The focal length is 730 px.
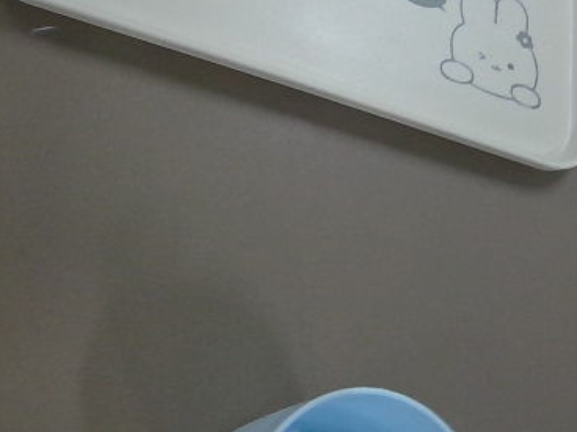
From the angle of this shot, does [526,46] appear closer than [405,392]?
No

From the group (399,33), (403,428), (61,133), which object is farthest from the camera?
(399,33)

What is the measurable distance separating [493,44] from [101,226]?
0.217 m

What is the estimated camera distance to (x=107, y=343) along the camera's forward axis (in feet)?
0.878

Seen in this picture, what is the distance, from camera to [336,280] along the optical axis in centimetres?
30.5

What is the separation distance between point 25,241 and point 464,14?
0.237 m

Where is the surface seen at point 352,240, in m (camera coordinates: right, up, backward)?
(0.027, -0.010, -0.312)

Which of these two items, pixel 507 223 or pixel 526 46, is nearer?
pixel 507 223

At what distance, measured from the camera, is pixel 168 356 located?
0.899 feet

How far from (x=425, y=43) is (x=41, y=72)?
0.179 meters

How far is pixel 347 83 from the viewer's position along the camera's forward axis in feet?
1.078

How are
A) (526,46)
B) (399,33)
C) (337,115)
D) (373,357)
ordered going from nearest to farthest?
(373,357), (337,115), (399,33), (526,46)

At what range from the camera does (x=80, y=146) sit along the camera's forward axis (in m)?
0.280

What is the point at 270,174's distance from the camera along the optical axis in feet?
1.002

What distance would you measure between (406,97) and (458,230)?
0.067 meters

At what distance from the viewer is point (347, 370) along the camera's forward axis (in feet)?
0.977

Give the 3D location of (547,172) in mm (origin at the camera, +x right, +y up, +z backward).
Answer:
(130, 22, -361)

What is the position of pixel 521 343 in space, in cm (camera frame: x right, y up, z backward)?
(10.5, -5.8, -33.1)

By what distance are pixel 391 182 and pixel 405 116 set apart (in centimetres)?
3.0

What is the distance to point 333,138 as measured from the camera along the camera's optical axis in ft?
1.052

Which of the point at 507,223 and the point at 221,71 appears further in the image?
the point at 507,223

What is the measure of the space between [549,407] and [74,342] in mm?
207

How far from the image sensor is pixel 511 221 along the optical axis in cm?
34.5
